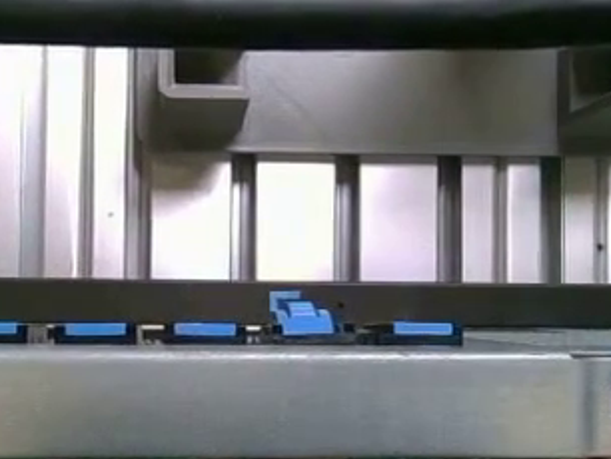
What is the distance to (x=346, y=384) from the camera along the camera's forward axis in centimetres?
12.4

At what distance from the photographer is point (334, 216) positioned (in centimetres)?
30.3

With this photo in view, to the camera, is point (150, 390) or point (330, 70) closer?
point (150, 390)

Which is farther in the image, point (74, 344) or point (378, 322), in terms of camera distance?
point (378, 322)

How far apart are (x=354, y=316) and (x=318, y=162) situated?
6.1 cm

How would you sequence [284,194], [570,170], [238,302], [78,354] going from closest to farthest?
1. [78,354]
2. [238,302]
3. [284,194]
4. [570,170]

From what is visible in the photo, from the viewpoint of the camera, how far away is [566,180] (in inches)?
12.62

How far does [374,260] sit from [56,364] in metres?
0.20

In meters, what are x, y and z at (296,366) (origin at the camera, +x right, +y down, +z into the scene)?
(-0.002, 0.021, 0.123)

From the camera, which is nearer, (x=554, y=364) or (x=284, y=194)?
(x=554, y=364)

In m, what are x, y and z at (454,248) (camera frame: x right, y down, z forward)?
(0.056, 0.008, 0.310)

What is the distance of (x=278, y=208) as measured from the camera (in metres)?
0.30

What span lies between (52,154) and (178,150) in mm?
47

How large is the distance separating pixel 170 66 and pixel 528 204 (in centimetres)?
14.8

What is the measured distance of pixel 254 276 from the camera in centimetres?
29.4

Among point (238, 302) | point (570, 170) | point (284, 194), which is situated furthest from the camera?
point (570, 170)

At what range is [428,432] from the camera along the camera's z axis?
125 millimetres

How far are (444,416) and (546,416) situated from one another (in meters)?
0.02

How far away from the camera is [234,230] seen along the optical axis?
296 mm

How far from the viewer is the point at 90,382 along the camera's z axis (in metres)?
0.12

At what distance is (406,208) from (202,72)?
0.305 feet

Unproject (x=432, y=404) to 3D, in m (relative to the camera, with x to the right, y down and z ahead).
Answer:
(0.020, 0.028, 0.126)

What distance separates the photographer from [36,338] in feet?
0.46
